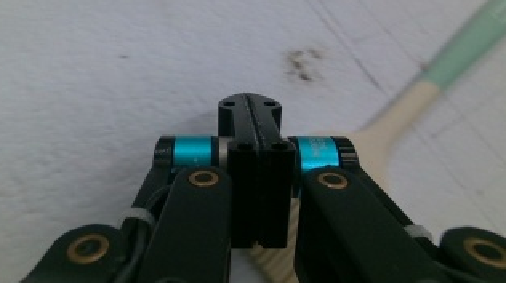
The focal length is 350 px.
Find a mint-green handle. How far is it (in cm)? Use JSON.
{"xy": [497, 16], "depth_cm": 17.6}
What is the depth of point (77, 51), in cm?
11.8
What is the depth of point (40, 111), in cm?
10.5
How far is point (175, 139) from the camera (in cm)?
8.0
